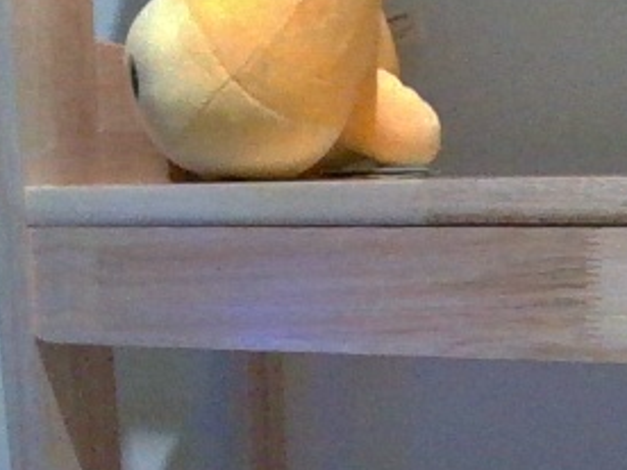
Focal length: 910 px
Give me the depth of the shelf board seen at [587, 284]. [m] A rough figure will do. Digits only. Answer: 0.27
Looking at this photo, what's the depth of the plush toy seen at [273, 51]? [m] A rough figure will do. Digits only. Answer: 0.31
Please report the distance between the lens and the surface at [92, 257]. [m] A rough figure will do. Digits only. Answer: 0.34
Is distance camera to the surface at [419, 157] smaller than 0.8 m? Answer: yes
What is the distance between the camera and the surface at [223, 418]? [m] A rough figure will do. Digits only. Answer: 0.66
The surface at [48, 150] and the surface at [271, 248]: which one is nearer to the camera? Answer: surface at [271, 248]
what depth is the surface at [405, 210] at
[m] A rough figure will do. Digits only. Answer: 0.29
The surface at [216, 198] is less than 0.14 m from camera, true? Answer: no
